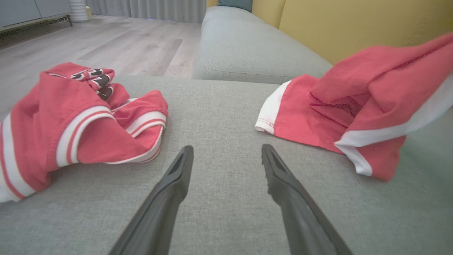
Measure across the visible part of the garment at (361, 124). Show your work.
Physical span: about 13.6 cm
Edges: (350, 57), (370, 175)
Span in pixels = sqrt((370 - 350)^2 + (175 - 57)^2) = 120 px
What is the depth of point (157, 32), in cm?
227.8
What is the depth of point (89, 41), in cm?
168.5
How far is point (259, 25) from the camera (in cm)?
114.3
